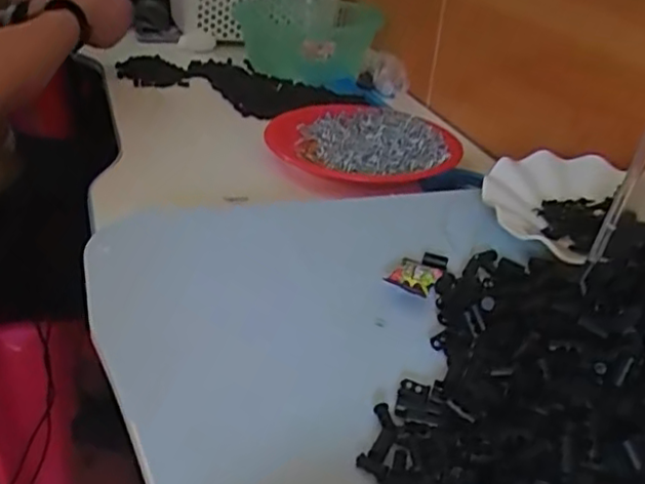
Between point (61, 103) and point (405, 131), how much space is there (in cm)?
59.9

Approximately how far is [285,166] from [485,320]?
42.2 centimetres

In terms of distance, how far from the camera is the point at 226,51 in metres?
1.197

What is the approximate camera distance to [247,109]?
0.955 metres

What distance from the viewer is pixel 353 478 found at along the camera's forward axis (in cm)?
33.8

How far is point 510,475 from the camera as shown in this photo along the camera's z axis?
1.070ft

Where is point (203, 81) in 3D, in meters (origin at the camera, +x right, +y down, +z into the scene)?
(-0.180, -0.243, 1.047)

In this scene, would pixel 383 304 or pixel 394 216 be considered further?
pixel 394 216

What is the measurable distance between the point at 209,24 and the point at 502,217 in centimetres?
84.7

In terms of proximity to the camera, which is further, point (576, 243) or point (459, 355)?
point (576, 243)

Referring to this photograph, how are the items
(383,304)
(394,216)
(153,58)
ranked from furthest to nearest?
(153,58) → (394,216) → (383,304)

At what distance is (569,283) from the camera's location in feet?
1.462

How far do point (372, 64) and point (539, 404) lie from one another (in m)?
0.776

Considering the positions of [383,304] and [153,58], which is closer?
[383,304]

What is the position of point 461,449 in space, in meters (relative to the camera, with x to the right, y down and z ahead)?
(0.070, 0.104, 0.345)

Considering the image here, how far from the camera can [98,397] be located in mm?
1138

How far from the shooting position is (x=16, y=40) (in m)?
0.928

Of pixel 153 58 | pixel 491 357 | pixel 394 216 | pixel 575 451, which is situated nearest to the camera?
pixel 575 451

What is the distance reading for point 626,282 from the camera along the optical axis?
0.412 metres

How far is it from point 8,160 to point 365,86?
0.532 m

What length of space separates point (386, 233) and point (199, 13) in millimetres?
810

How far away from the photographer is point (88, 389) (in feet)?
3.795

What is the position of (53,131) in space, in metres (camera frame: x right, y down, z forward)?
(-0.424, -0.174, 1.091)
